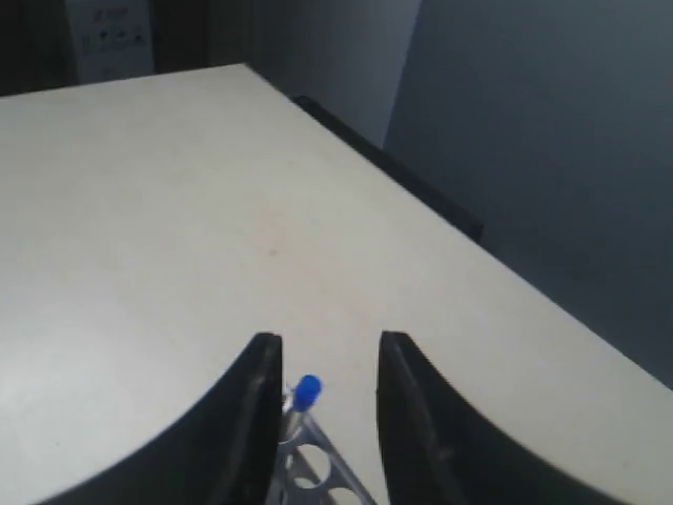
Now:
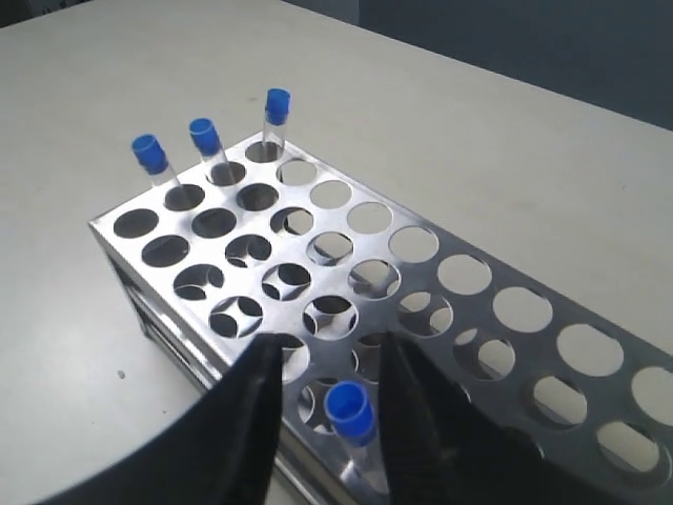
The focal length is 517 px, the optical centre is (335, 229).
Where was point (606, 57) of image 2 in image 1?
[624, 247]
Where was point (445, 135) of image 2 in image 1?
[465, 347]
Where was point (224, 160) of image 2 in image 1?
hidden
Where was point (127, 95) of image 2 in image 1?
[152, 217]
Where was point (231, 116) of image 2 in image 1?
[253, 270]
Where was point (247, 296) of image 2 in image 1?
out of view
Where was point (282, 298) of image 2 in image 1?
out of view
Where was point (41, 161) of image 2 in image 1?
[48, 291]
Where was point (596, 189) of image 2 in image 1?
[610, 463]
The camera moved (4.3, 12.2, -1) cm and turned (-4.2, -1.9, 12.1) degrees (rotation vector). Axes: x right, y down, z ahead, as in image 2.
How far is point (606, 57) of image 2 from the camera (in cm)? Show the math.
Same point in image 1: (624, 247)
Lens distortion: small
Without the rotation = (624, 247) rotated by (4.2, 1.9, -12.1) degrees = (641, 145)
Shift in y = 145 − 57 = 88 px
Pixels from centre = 145 − 229 = -84 px
Depth = (focal length × move down − pixels from centre × move ahead) / shift = (517 × 12.2 − (-84) × (-1)) / 88 = (6307.4 − 84) / 88 = 6223.4 / 88 = 70.7 cm
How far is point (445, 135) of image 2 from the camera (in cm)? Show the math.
Same point in image 1: (465, 347)
Lens distortion: small
Without the rotation = (465, 347) rotated by (4.2, 1.9, -12.1) degrees = (500, 278)
Shift in y = 278 − 135 = 143 px
Pixels from centre = 278 − 229 = 49 px
Depth = (focal length × move down − pixels from centre × move ahead) / shift = (517 × 12.2 − 49 × (-1)) / 143 = (6307.4 − (-49)) / 143 = 6356.4 / 143 = 44.5 cm
